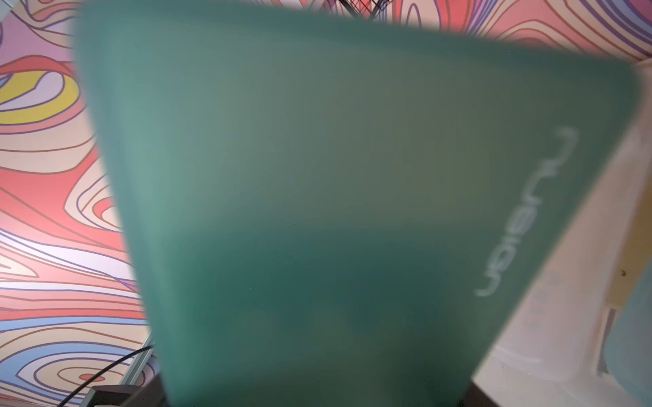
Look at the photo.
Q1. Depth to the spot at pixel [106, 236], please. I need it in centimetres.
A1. around 52.0 centimetres

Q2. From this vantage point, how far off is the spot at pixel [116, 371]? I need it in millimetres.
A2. around 539 millimetres

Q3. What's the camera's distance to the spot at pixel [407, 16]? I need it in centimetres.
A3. around 46.5 centimetres

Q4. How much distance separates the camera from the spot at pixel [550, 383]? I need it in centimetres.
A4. around 27.4 centimetres

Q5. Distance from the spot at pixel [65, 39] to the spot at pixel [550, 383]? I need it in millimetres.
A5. around 971 millimetres

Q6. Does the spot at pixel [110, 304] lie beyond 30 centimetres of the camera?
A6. yes

